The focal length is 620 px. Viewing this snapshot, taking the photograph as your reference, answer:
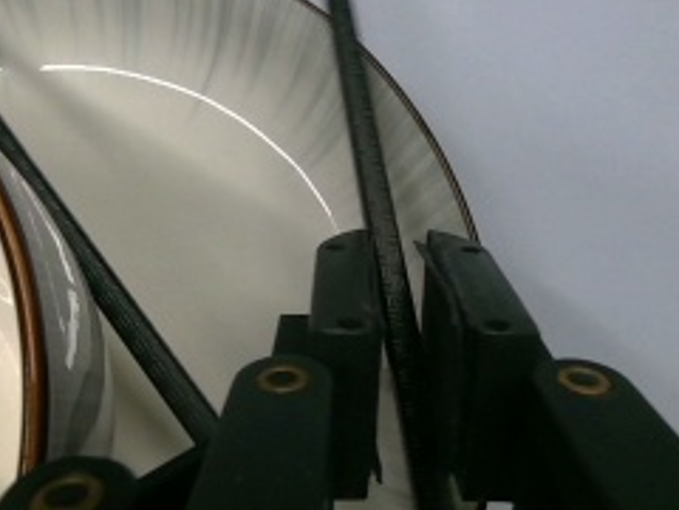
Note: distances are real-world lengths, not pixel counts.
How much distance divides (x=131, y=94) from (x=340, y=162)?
52 millimetres

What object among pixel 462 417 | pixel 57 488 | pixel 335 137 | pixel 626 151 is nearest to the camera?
pixel 57 488

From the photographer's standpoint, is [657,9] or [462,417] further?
[657,9]

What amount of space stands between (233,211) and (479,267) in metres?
0.07

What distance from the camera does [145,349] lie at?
0.12 m

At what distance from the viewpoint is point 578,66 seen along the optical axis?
6.17 inches

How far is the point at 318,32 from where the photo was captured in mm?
126

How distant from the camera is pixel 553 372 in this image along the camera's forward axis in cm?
7.2

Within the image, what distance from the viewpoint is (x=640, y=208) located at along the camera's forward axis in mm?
146

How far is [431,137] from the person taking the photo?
0.12 metres

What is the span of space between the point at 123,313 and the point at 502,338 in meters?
0.08

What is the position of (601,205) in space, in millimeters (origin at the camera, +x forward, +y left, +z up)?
(146, -63, 12)

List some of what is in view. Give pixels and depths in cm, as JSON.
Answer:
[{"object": "plate", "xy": [213, 162], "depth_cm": 13.8}]

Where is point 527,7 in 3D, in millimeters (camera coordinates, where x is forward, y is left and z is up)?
(161, -50, 65)

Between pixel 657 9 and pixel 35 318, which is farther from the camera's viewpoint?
pixel 657 9

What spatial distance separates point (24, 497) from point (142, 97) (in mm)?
104

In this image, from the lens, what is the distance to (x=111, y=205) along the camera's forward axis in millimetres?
137

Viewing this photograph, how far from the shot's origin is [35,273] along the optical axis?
65 mm
